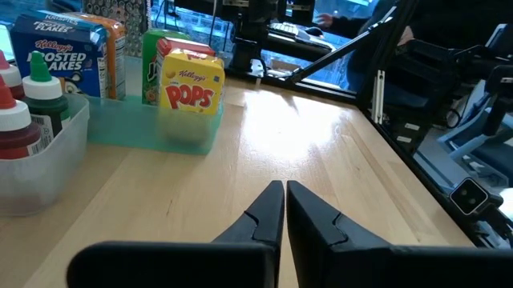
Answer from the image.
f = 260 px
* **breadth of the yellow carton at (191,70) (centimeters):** 8
